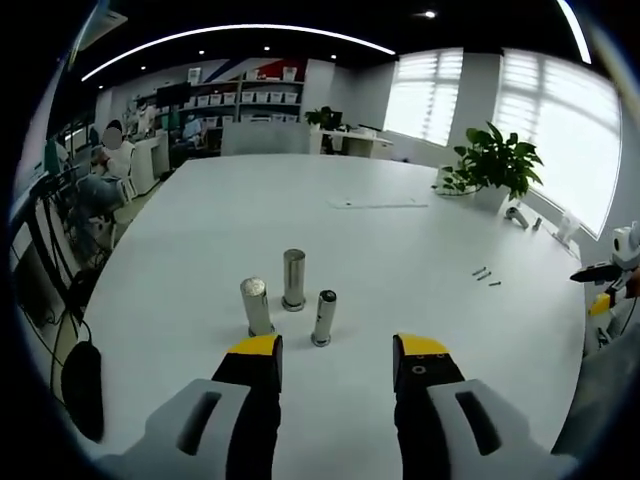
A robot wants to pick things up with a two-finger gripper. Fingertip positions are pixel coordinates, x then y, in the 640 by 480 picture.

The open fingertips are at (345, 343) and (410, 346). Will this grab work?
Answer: No

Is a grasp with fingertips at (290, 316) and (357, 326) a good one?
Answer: Yes

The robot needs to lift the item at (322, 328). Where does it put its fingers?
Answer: [[308, 331], [337, 309]]

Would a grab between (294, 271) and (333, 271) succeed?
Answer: No

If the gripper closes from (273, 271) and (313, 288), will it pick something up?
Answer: Yes

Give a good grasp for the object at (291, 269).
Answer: [[272, 279], [314, 281]]

